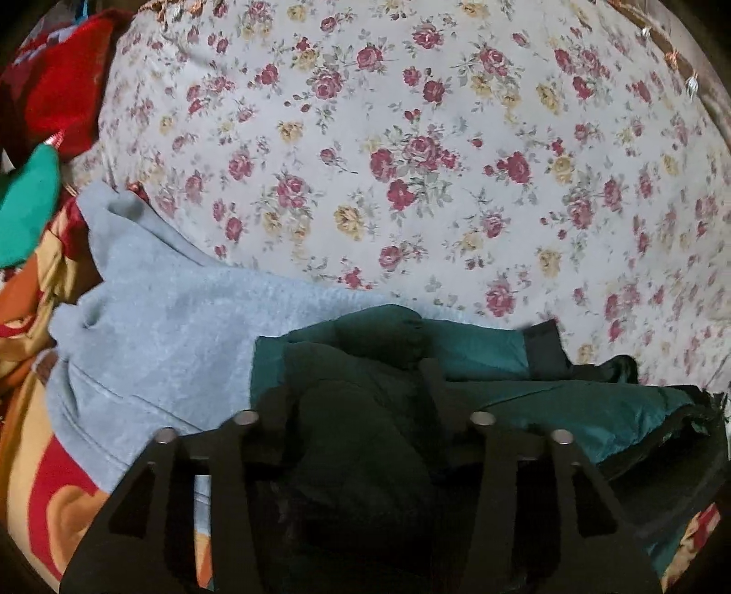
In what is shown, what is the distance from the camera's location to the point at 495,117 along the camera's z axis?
6.93 inches

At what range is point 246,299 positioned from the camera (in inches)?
7.89

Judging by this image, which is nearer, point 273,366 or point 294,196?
point 273,366

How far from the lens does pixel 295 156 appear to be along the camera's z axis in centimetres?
22.0

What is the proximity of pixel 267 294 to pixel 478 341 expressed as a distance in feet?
0.50

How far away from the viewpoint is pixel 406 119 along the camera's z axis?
19.6cm

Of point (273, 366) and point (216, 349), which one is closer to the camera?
point (273, 366)

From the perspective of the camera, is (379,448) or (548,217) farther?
(548,217)

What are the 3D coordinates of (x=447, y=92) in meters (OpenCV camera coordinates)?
(0.070, -0.171, 0.178)

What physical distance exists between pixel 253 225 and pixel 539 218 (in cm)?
24.7

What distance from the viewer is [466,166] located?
0.641ft

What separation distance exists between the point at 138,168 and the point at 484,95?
37.5 centimetres

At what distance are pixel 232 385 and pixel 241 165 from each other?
7.61 inches

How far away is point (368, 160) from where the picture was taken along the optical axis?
21.0 cm

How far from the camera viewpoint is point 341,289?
210 millimetres

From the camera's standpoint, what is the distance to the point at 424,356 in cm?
16.3

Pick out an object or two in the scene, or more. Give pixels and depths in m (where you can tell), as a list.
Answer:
- bright green garment (28, 206)
- light grey-blue sweater (174, 329): 0.178 m
- dark green quilted jacket (571, 411)
- floral bed sheet (411, 183): 0.206 m

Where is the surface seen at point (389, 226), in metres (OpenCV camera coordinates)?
(0.021, -0.057, 0.216)
